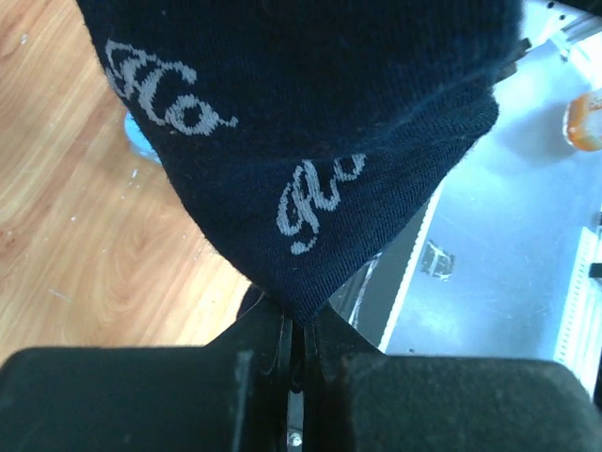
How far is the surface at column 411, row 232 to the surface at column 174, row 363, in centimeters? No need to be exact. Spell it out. Fifty-four centimetres.
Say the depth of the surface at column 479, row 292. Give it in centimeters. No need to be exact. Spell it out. Sixty centimetres.
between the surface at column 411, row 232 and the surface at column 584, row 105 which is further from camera The surface at column 584, row 105.
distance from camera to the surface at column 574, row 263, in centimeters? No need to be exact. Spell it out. Seventy-two centimetres.
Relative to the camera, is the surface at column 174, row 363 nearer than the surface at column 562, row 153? Yes.
